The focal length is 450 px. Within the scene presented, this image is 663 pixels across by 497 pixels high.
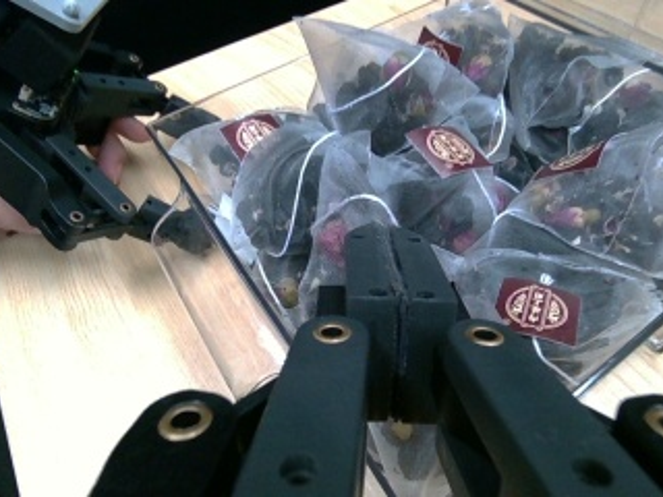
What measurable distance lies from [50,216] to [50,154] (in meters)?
0.028

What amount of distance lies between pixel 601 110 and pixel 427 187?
0.241ft

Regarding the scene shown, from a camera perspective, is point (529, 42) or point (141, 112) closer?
point (529, 42)

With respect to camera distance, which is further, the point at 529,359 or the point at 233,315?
the point at 233,315

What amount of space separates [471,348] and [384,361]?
0.76 inches

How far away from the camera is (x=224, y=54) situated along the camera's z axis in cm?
36.6

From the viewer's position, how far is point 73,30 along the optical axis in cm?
17.4

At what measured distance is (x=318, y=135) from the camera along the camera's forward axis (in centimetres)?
14.2

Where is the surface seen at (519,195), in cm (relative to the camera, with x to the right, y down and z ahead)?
(5.6, -1.6, 13.2)

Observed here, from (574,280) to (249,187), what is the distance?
9.7cm

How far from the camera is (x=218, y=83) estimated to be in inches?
13.42

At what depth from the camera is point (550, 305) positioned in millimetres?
114

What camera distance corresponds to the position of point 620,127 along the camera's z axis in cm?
14.8

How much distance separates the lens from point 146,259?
24.4cm

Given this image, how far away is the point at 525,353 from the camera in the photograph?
69 mm

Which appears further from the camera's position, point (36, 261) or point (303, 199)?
point (36, 261)

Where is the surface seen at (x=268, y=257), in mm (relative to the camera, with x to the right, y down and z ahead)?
(-19, 3, 137)

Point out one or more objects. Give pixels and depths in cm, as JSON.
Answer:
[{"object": "tea bags", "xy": [446, 156], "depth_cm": 13.1}]
